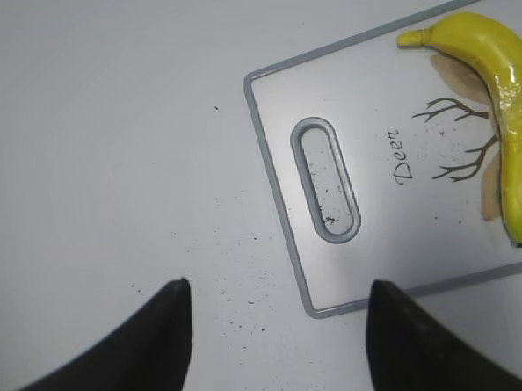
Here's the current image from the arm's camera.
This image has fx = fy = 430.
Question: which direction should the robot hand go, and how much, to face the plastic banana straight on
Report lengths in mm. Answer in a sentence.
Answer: For a straight-on approach to the plastic banana, shift the end effector 145 millimeters right and 71 millimeters up.

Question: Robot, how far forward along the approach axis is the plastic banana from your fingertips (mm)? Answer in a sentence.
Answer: Depth-wise, along the approach, the plastic banana lies in front of the fingers by 244 millimeters.

